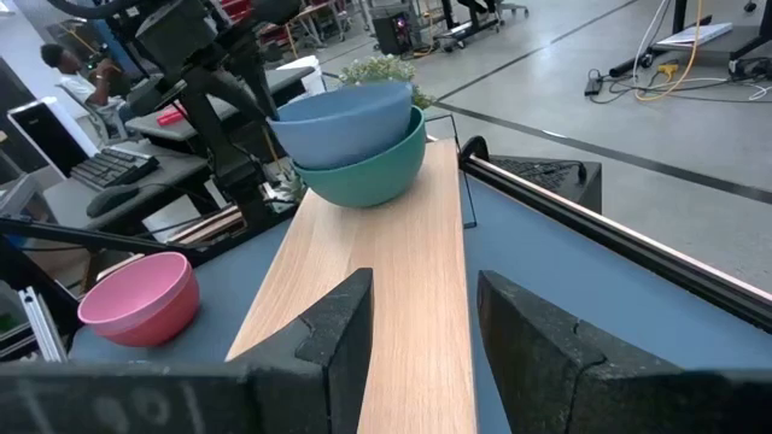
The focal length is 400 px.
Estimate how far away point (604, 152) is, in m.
2.214
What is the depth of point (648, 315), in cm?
41.1
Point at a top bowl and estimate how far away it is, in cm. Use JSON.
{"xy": [341, 125], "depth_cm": 36.1}
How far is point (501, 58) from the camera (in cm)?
409.1
